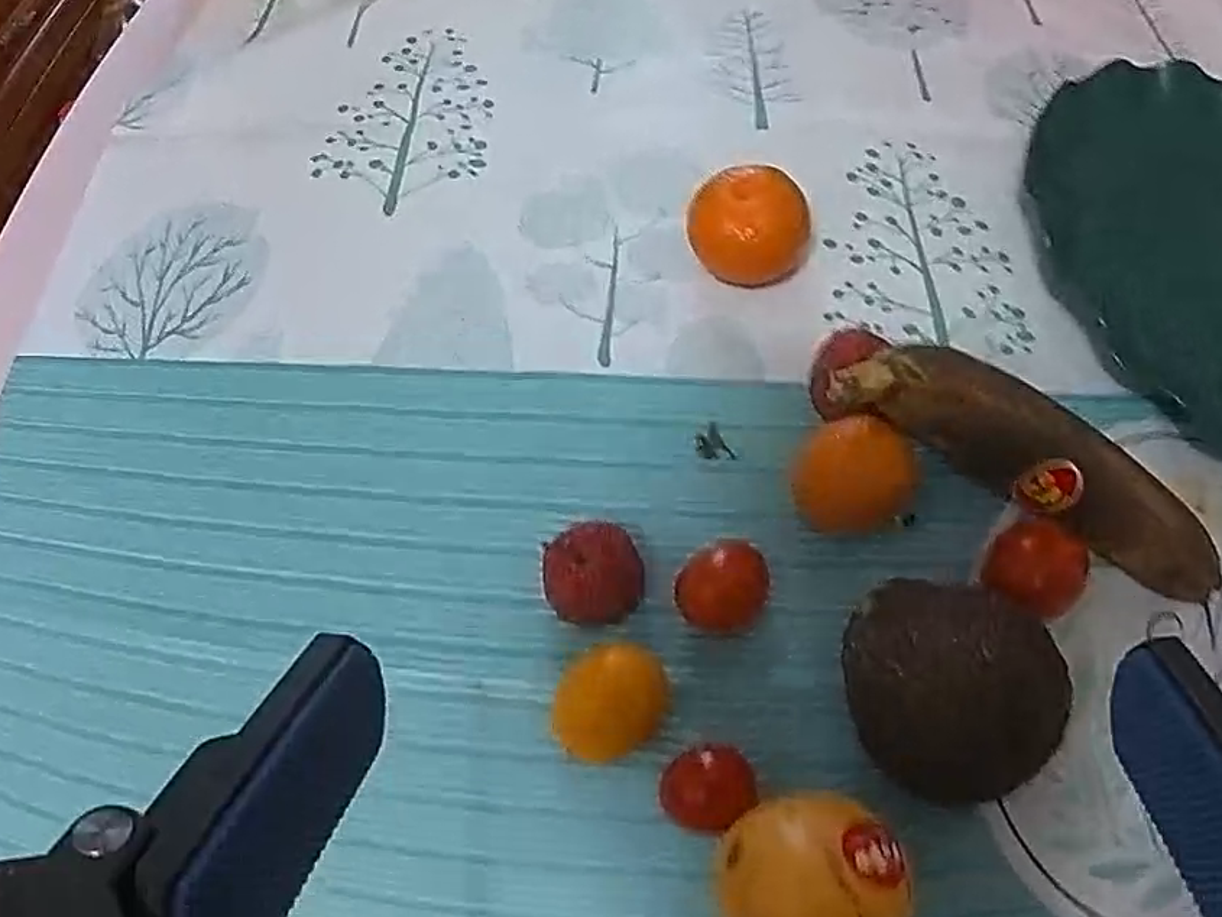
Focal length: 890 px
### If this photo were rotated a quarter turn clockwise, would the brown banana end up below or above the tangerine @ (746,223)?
below

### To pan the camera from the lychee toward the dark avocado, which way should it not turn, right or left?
left

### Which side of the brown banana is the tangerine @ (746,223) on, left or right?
left

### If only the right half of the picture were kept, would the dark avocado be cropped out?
no

